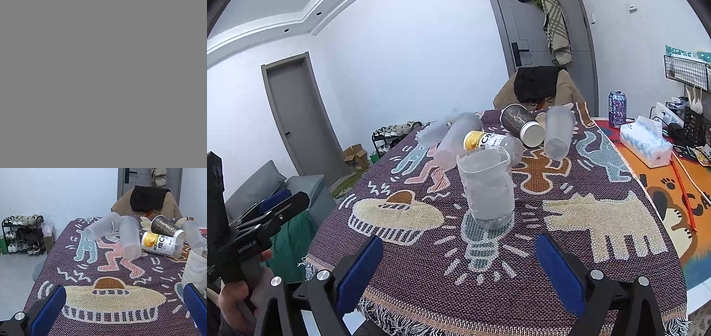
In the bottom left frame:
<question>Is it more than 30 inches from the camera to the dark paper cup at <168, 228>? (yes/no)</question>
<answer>no</answer>
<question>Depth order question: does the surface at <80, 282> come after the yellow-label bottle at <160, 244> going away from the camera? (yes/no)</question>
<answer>no</answer>
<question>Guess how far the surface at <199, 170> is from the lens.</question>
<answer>Approximately 124.3 centimetres.</answer>
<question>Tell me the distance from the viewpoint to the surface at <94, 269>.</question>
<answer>Roughly 40.0 centimetres.</answer>
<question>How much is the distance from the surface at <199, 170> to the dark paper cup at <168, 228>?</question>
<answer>Around 140.5 centimetres.</answer>
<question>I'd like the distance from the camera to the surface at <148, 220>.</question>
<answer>I'd estimate 70.3 centimetres.</answer>
